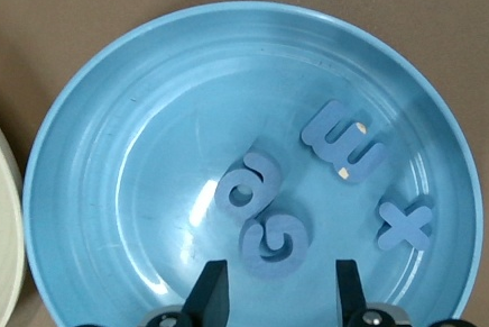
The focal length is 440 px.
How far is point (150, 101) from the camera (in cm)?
19.8
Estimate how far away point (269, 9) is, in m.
0.168
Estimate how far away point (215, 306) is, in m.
0.140
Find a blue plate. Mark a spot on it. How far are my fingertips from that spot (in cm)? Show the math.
Where the fingertips would meet: pixel (279, 282), depth: about 16.4 cm
Blue plate: pixel (128, 190), depth: about 20.8 cm
Forward = object depth - fingertip depth = 20.8 - 16.4 = 4.4 cm
Right of the fingertips: about -7.6 cm
Down from the fingertips: about -2.8 cm
Distance = sqrt(forward^2 + right^2 + down^2) = sqrt(4.4^2 + (-7.6)^2 + (-2.8)^2) = 9.2 cm
